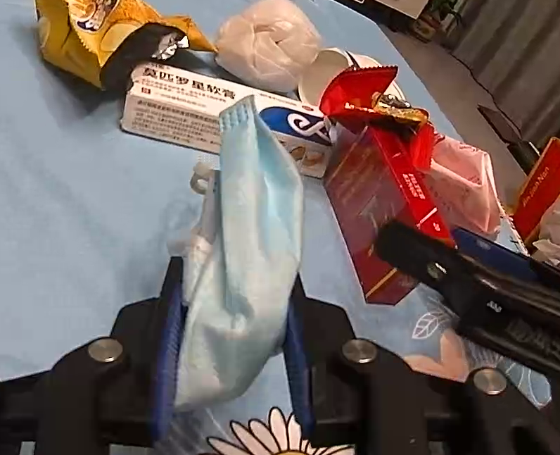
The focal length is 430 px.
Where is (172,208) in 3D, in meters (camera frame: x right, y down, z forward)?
(-0.054, -0.009, 0.211)

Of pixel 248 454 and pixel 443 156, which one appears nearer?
pixel 248 454

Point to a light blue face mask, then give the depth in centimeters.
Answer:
(247, 217), 11.2 centimeters

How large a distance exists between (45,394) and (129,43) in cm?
18.8

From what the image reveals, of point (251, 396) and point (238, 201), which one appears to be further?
point (251, 396)

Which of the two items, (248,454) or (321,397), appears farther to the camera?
(248,454)

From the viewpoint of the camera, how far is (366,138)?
0.24 metres

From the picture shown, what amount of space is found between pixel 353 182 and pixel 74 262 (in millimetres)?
159

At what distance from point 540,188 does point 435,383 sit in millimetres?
1450

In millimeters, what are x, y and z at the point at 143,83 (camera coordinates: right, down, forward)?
(-76, -80, 223)

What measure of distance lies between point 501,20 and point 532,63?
381mm

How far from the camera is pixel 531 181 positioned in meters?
1.28

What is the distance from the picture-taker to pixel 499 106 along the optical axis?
2.28m

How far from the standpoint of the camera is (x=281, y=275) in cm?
10.7

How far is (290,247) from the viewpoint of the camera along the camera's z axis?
112 mm

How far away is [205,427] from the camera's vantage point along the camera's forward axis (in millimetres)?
154

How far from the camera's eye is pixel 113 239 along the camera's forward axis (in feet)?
0.60

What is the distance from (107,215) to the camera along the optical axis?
0.19 metres
